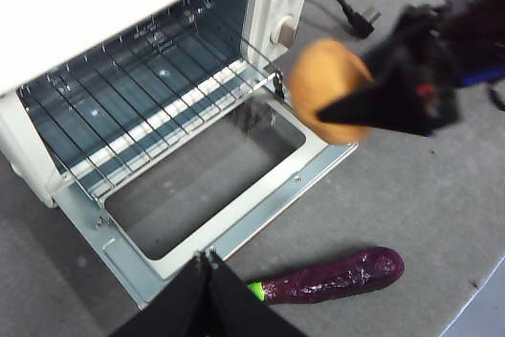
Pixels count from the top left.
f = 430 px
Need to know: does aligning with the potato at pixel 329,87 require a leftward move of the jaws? no
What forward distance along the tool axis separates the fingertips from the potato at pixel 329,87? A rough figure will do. around 231 mm
